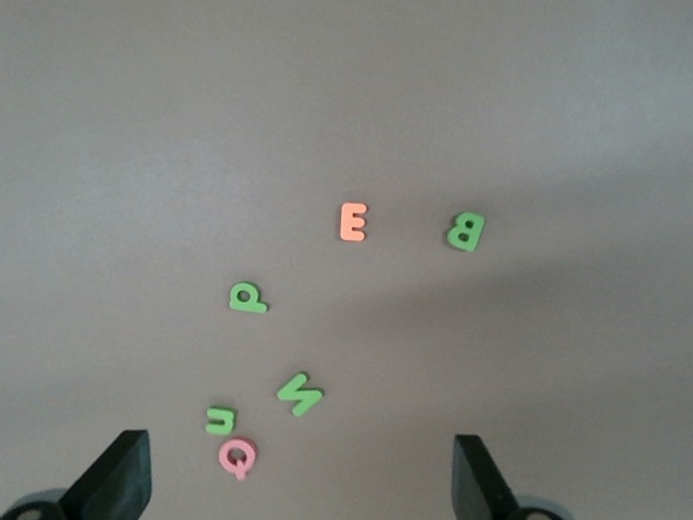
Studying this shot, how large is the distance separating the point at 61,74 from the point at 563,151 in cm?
43.3

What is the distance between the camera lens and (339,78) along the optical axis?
0.435 m

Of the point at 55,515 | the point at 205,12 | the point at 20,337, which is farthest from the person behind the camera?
the point at 20,337

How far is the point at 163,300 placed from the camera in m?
0.454

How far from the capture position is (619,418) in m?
0.479

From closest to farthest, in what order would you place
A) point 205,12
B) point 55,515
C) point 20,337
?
point 55,515
point 205,12
point 20,337

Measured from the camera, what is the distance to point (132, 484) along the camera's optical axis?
13.6cm

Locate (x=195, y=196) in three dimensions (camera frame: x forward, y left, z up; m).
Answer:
(0.444, 0.131, 0.055)

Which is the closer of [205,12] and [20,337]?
[205,12]

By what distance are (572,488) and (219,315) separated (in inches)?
14.54

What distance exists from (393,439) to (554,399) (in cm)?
15.3

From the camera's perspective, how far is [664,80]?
1.456 ft

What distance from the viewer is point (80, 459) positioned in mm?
469

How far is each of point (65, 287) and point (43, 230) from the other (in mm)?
53

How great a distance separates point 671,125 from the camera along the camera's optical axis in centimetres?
44.9

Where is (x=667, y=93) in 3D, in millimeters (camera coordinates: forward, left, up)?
(445, -275, 143)

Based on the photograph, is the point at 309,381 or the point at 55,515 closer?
the point at 55,515

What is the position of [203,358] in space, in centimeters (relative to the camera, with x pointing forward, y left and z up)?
(46.2, 12.9, -9.0)

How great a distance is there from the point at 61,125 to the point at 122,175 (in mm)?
66

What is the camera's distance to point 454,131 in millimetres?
444

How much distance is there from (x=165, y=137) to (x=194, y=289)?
134mm

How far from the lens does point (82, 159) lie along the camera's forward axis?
0.436 m

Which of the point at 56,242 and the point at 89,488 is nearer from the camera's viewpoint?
the point at 89,488
